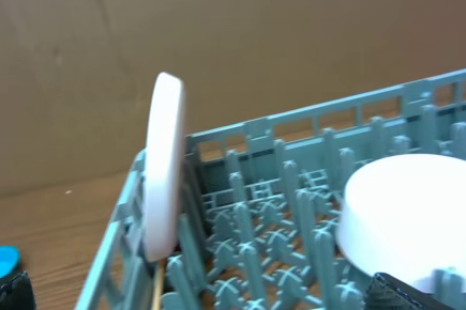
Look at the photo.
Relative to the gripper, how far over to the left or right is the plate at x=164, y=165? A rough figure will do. Left 1 in.
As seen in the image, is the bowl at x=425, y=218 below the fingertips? Nope.
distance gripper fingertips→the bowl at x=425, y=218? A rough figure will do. 8 in.
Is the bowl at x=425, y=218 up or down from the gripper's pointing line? Down.
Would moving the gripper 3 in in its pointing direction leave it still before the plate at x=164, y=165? Yep.
